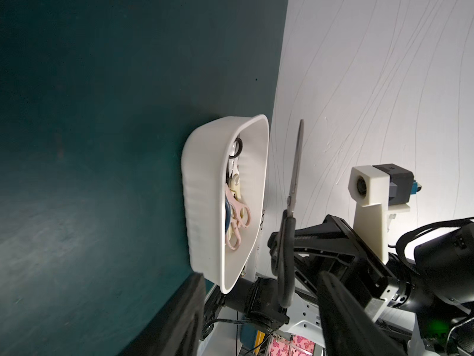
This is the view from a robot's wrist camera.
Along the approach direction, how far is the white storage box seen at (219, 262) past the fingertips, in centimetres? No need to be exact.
12
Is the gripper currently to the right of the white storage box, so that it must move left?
yep
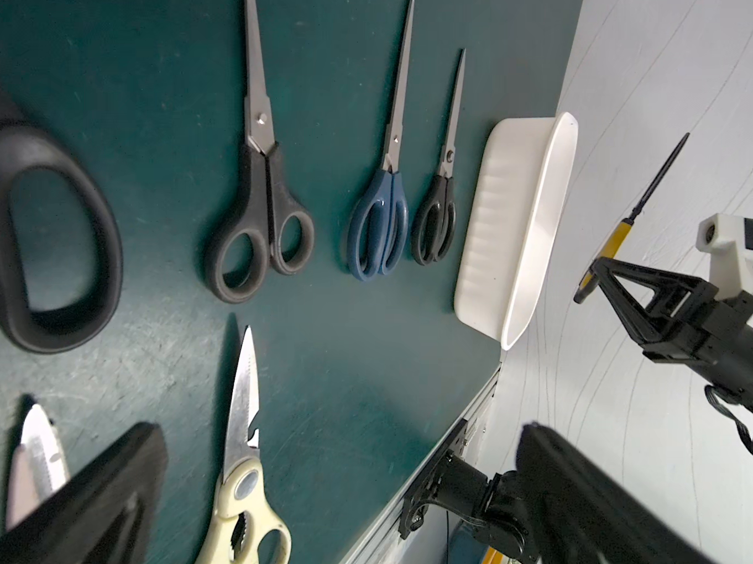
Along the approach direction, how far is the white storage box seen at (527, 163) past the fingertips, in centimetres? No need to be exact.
28
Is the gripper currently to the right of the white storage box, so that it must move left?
nope
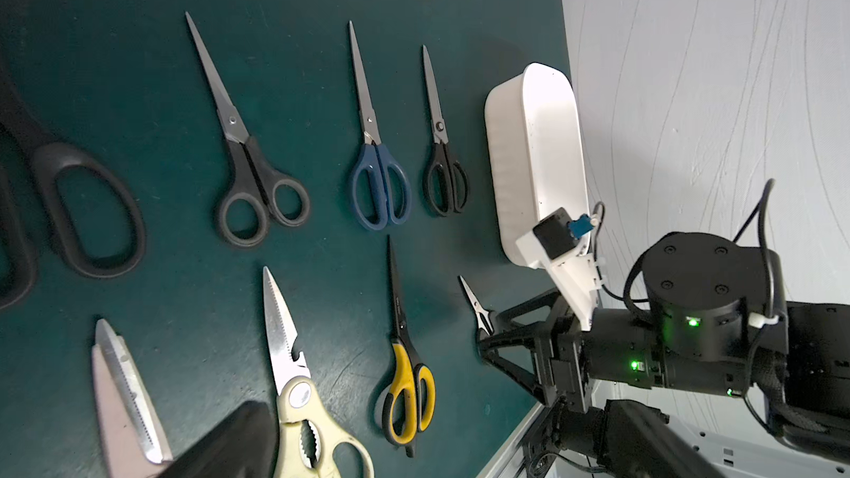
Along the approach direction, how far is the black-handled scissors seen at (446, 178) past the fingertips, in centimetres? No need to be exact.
29
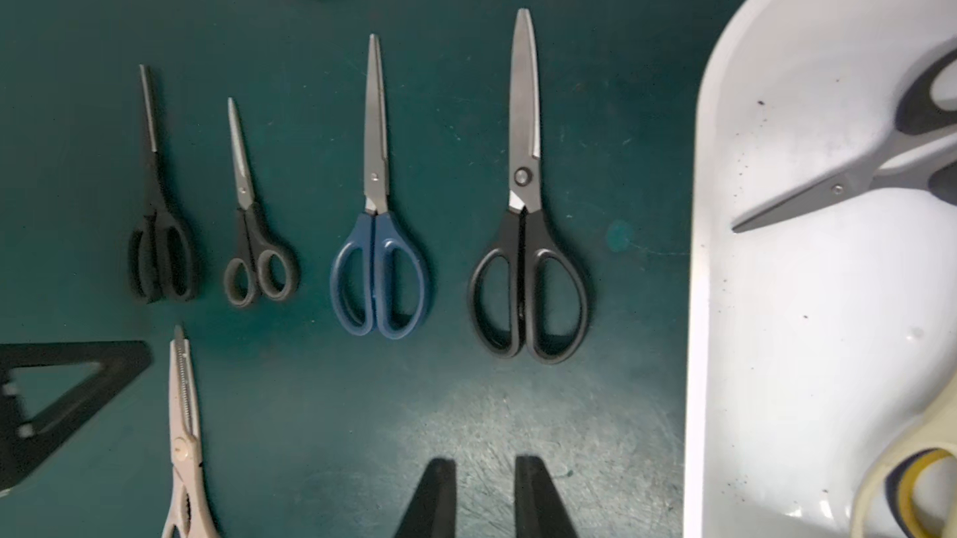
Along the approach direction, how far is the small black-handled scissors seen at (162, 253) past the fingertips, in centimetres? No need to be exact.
24
